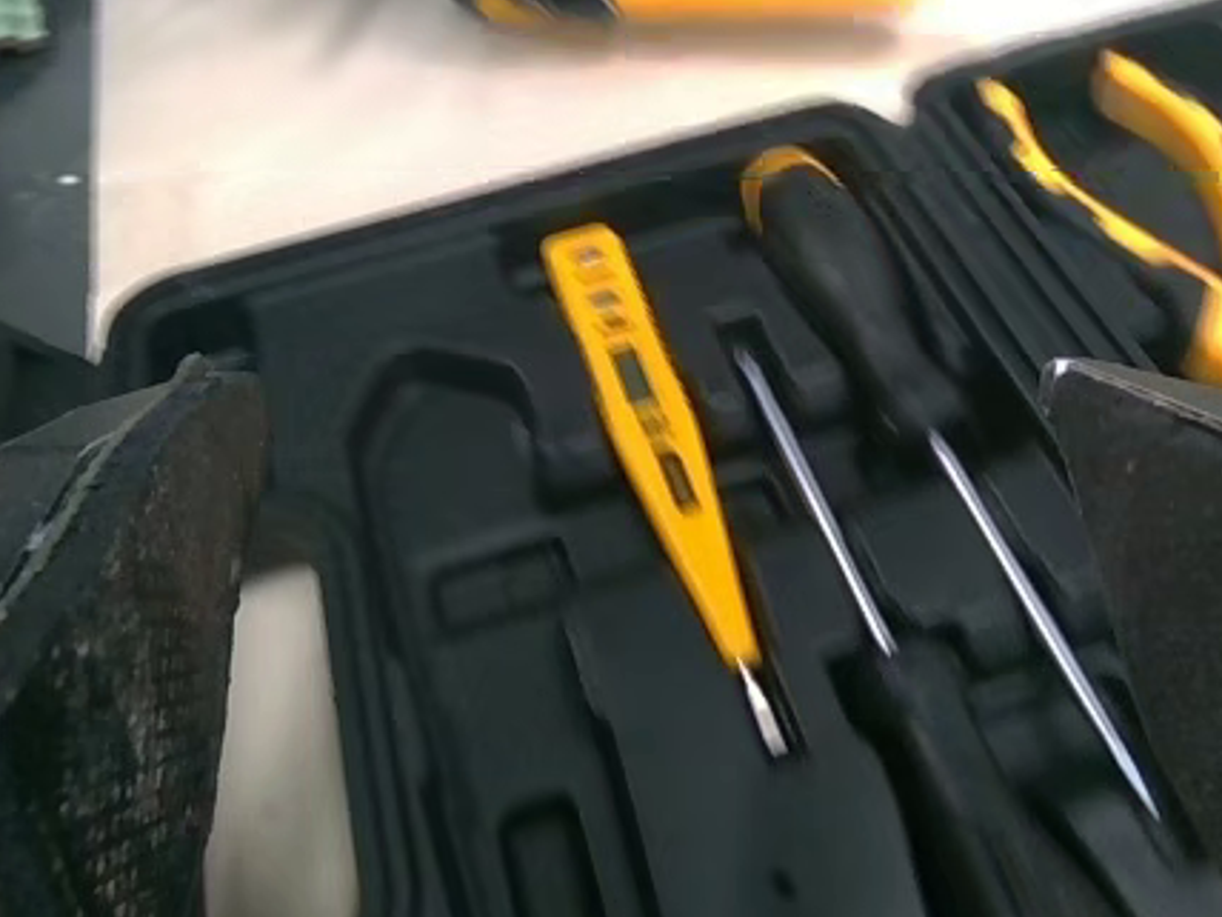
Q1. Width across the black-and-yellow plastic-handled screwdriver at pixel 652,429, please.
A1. I'd estimate 15 millimetres.

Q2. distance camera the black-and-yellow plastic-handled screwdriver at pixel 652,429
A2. Looks like 224 millimetres.

